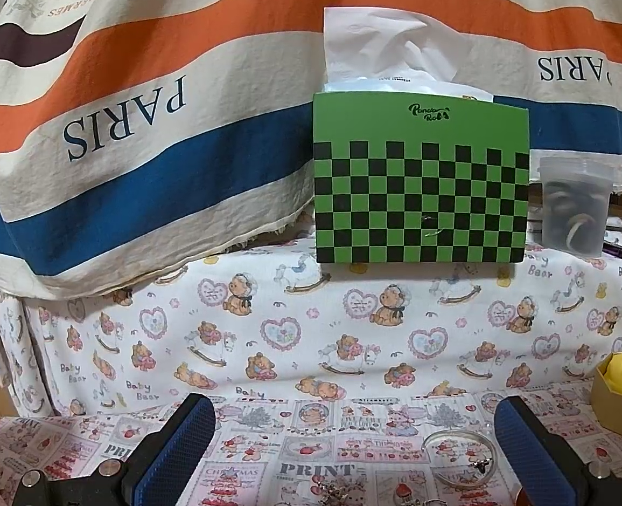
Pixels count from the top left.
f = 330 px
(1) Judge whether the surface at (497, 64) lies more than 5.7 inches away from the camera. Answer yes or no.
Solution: yes
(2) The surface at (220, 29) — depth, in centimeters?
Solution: 24.2 centimeters
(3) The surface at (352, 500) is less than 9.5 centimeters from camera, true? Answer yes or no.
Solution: no
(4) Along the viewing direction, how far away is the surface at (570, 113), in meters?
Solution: 0.297 meters
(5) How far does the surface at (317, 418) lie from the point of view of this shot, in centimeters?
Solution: 26.8 centimeters
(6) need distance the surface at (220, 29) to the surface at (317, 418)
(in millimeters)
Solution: 361 millimeters
